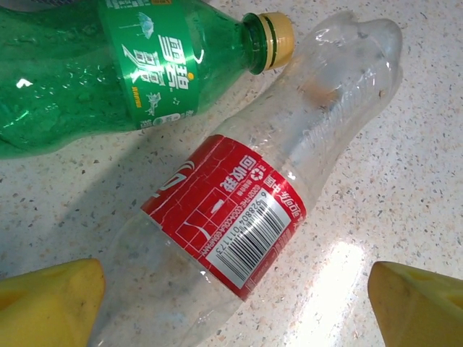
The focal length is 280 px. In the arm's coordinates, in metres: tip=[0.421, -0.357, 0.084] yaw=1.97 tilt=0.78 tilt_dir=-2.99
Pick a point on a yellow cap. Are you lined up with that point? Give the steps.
Yellow cap: at (277, 24)
Where the gripper would land if lowered vertically: (230, 274)
Offset right in the picture ≈ 0.027 m
Offset up in the picture ≈ 0.125 m
Picture right, in the arm's axes = (cos(yaw), sin(yaw)) = (cos(1.97), sin(1.97)) = (-0.389, 0.921)
Picture up, in the arm's axes = (-sin(yaw), cos(yaw)) = (-0.921, -0.389)
Move = offset right × picture right + offset up × picture up = 0.027 × (-0.389, 0.921) + 0.125 × (-0.921, -0.389) = (-0.126, -0.024) m
New position = tip + move = (0.421, -0.357) + (-0.126, -0.024) = (0.295, -0.381) m
Distance to move = √((-0.126)² + (-0.024)²) = 0.128 m
Lined up (within 0.02 m)? 0.128 ≥ 0.02, so no
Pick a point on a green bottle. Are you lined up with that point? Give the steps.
Green bottle: at (90, 66)
Where the gripper would land if lowered vertically: (230, 274)
Offset right in the picture ≈ -0.058 m
Offset up in the picture ≈ 0.080 m
Picture right, in the arm's axes = (cos(yaw), sin(yaw)) = (cos(1.97), sin(1.97)) = (-0.389, 0.921)
Picture up, in the arm's axes = (-sin(yaw), cos(yaw)) = (-0.921, -0.389)
Move = offset right × picture right + offset up × picture up = -0.058 × (-0.389, 0.921) + 0.080 × (-0.921, -0.389) = (-0.051, -0.085) m
New position = tip + move = (0.421, -0.357) + (-0.051, -0.085) = (0.370, -0.442) m
Distance to move = √((-0.051)² + (-0.085)²) = 0.099 m
Lined up (within 0.02 m)? 0.099 ≥ 0.02, so no
